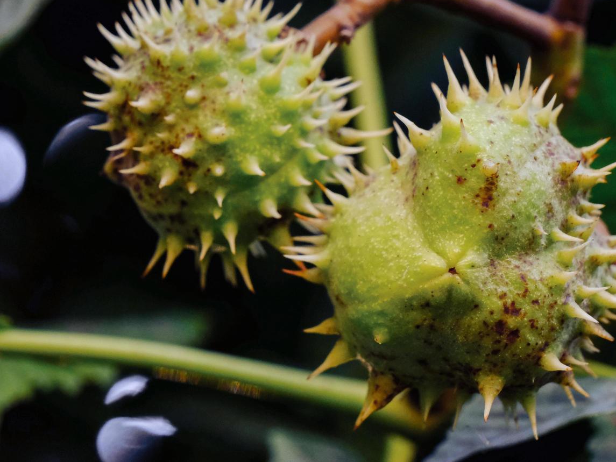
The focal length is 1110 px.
the spiky green seed pod at column 471, row 255 - width (cm): 5.7
